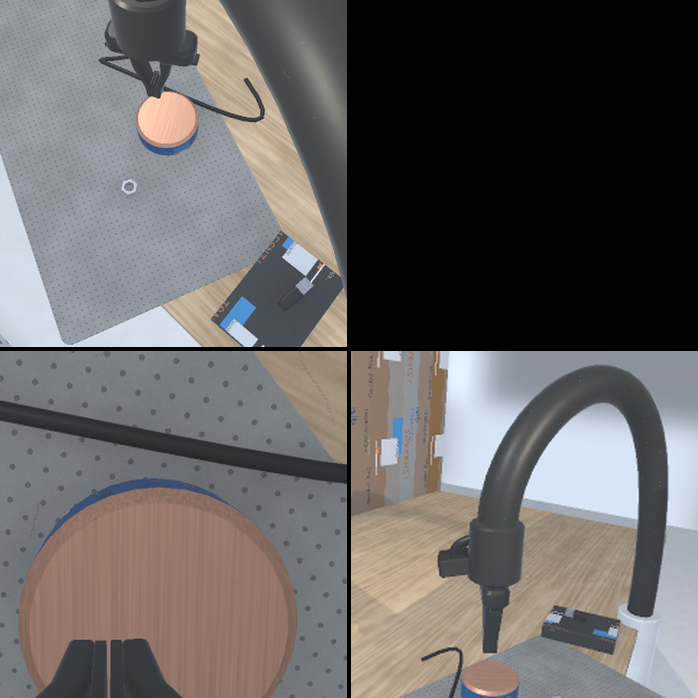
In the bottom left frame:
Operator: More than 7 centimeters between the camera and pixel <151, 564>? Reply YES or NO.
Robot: YES
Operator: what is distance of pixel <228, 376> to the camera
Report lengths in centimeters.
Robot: 19.8
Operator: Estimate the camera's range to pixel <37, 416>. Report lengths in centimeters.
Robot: 18.8
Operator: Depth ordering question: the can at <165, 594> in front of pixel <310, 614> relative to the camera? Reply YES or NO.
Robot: YES
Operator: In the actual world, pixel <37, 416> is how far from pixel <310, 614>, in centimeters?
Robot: 11.8
